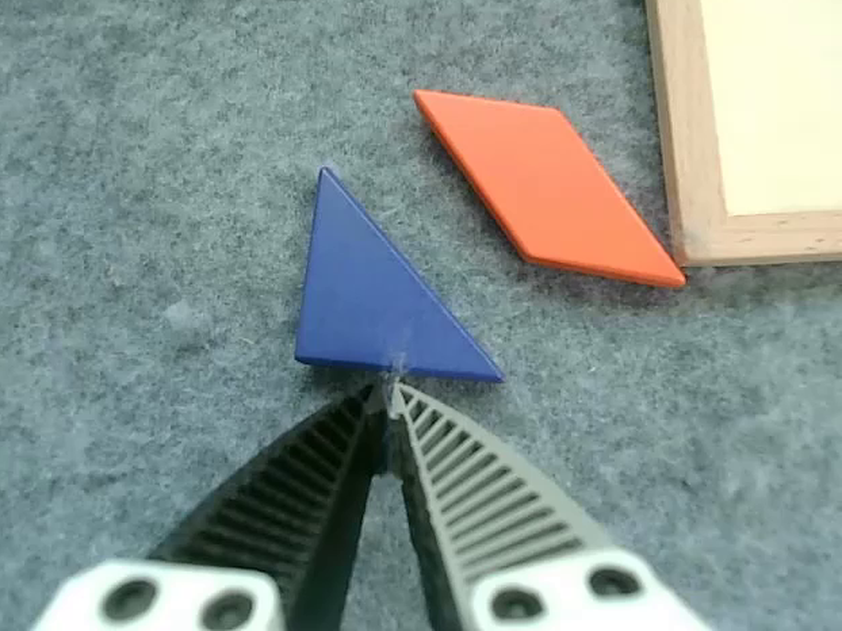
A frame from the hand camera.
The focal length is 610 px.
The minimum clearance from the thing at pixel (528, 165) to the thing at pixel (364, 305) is 20 mm.
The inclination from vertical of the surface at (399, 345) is 88 degrees.
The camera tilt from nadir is 10 degrees.
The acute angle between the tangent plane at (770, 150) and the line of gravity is 88 degrees.
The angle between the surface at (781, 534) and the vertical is 90 degrees.
